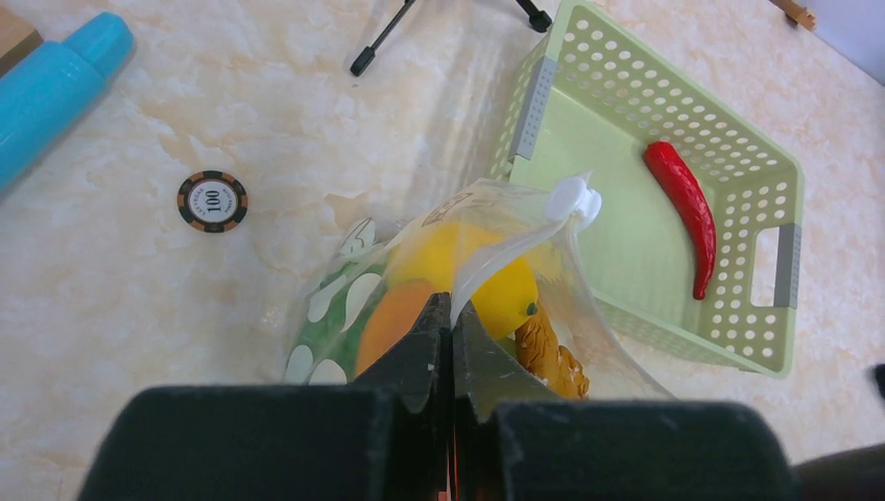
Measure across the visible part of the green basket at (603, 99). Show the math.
True size ≈ 30.5 cm
Opposite edges: (511, 97), (795, 312)
Size in pixels = √((795 - 511)² + (312 - 97)²) = 356 px
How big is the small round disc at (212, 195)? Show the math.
True size ≈ 3.9 cm
Opposite edges: (212, 170), (212, 232)
Size in pixels = 232 - 170 = 62 px
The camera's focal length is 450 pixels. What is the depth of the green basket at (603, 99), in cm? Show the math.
Distance from the camera = focal length · true size / size in pixels = 450 · 30.5 / 356 = 38.6 cm
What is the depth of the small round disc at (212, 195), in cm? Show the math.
Distance from the camera = focal length · true size / size in pixels = 450 · 3.9 / 62 = 28.3 cm
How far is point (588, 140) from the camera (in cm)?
42.4
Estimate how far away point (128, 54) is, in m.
0.274
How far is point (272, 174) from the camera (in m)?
0.299
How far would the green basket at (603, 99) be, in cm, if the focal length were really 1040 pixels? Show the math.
Distance from the camera = focal length · true size / size in pixels = 1040 · 30.5 / 356 = 89.1 cm
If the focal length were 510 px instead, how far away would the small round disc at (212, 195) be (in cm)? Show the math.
Distance from the camera = focal length · true size / size in pixels = 510 · 3.9 / 62 = 32.1 cm
